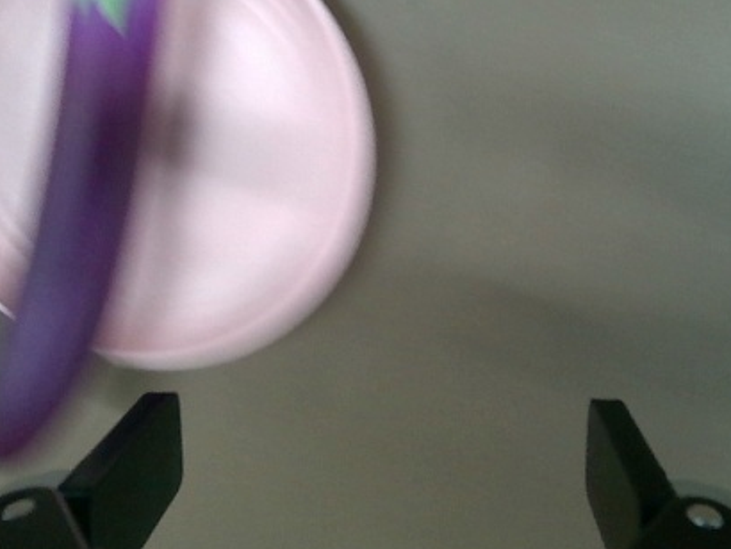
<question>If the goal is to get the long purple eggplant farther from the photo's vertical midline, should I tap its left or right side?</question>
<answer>right</answer>
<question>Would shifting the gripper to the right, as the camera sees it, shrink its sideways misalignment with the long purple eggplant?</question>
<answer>no</answer>
